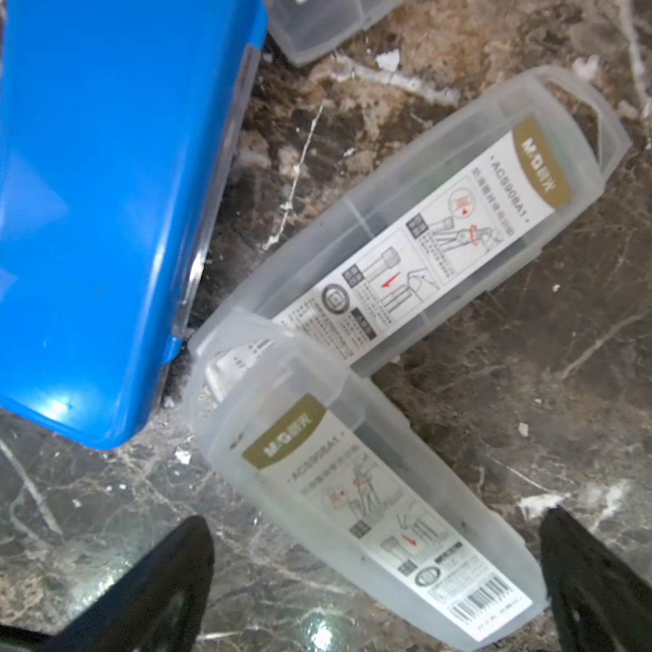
How far does the hand need to go straight ahead to be even with the neighbour at (419, 237)? It's 4.0 cm.
quick check: the neighbour at (419, 237) left or right of the tool tip Going by the photo, right.
